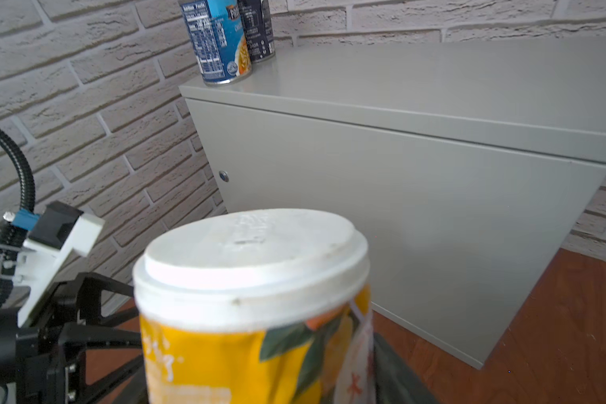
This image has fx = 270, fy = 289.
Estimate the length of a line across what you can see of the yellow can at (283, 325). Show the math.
Real size ≈ 5.4 cm
Opposite edges: (141, 331), (371, 322)
Apparent size = √((371 − 141)² + (331 − 322)²) = 230 px
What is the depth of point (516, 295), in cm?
27.9
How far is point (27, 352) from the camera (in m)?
0.195
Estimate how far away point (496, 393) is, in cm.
36.0
